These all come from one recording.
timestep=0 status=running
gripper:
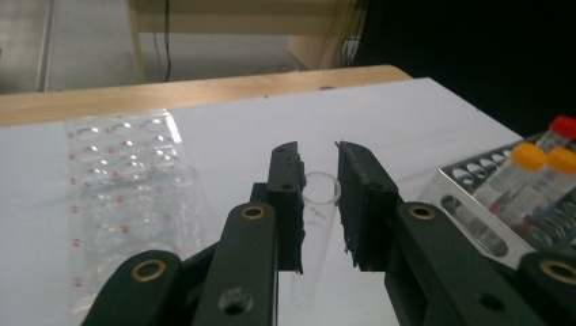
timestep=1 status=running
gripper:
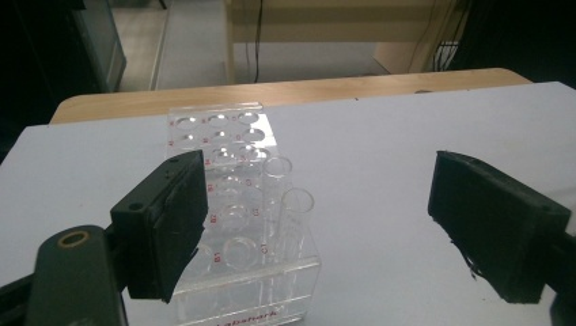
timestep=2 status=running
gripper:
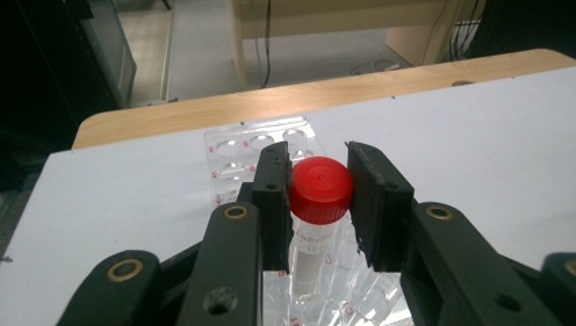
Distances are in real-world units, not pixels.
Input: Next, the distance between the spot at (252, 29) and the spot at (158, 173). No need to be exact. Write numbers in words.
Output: One hundred twenty-six centimetres
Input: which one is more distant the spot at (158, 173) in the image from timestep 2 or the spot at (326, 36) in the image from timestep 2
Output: The spot at (326, 36) in the image from timestep 2
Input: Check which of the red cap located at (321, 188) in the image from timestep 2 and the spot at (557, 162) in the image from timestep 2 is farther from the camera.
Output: The spot at (557, 162) in the image from timestep 2
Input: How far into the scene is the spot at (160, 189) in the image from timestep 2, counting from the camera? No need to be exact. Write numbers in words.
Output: Twenty-seven centimetres
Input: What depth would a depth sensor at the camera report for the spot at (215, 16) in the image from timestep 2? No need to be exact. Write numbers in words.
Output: Two hundred sixty-eight centimetres
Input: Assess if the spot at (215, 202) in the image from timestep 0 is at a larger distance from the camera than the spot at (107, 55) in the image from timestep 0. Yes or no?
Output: No
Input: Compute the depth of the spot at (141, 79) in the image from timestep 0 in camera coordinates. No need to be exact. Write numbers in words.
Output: One hundred fifty centimetres
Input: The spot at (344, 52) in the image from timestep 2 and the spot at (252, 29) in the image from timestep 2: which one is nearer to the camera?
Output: The spot at (252, 29) in the image from timestep 2
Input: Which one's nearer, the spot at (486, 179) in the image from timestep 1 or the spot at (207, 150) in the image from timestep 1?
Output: The spot at (486, 179) in the image from timestep 1
